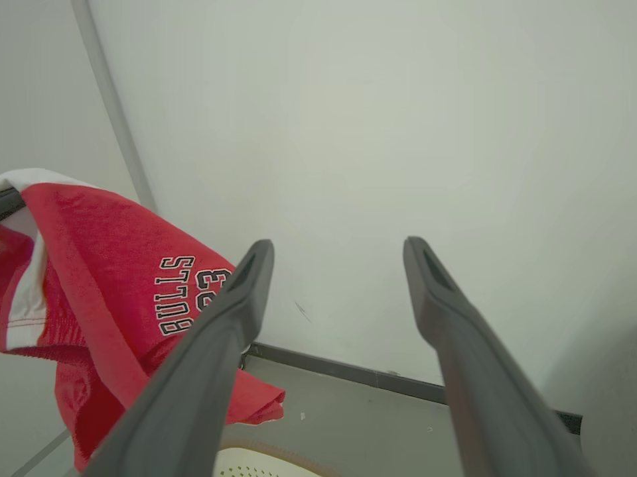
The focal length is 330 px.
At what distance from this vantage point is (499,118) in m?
0.405

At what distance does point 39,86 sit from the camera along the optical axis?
0.540m

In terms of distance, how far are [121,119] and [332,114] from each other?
18.16 inches

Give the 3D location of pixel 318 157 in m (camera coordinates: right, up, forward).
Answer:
(0.001, 0.133, 0.536)

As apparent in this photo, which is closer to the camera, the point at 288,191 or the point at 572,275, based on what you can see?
the point at 572,275

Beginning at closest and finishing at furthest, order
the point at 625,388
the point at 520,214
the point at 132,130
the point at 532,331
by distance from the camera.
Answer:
the point at 625,388, the point at 520,214, the point at 532,331, the point at 132,130

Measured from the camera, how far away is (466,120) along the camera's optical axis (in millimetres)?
422

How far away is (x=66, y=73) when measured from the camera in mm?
574

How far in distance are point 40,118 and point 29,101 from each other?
0.030 m

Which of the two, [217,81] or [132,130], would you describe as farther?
[132,130]

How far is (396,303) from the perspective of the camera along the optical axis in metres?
0.595

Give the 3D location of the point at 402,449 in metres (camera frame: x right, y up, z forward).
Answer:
(0.149, -0.375, 0.581)

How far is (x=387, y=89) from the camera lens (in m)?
0.447

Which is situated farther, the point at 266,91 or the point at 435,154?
the point at 266,91

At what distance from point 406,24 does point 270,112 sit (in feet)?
0.786

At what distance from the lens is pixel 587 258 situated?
16.79 inches

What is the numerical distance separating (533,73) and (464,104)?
0.079 metres

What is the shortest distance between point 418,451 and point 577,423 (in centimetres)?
26.8

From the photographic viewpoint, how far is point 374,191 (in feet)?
1.703

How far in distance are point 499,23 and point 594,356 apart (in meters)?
0.483

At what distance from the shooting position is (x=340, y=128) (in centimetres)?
50.0

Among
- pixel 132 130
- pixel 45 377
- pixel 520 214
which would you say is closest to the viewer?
pixel 520 214

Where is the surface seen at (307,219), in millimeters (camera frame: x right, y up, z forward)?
(-19, 35, 600)
